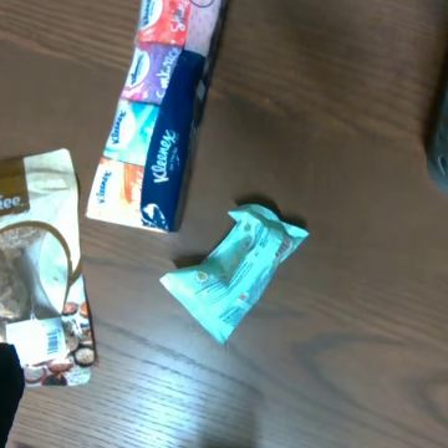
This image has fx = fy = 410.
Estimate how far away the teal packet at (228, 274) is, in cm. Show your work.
True size: about 11.7 cm
Edge pixels: (190, 313), (282, 220)
Size in pixels = sqrt((282 - 190)^2 + (313 - 220)^2) = 131 px
Depth = focal length * true size / size in pixels = 410 * 11.7 / 131 = 36.6 cm
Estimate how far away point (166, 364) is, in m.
0.389
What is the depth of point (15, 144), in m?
0.407
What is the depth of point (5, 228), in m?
0.362
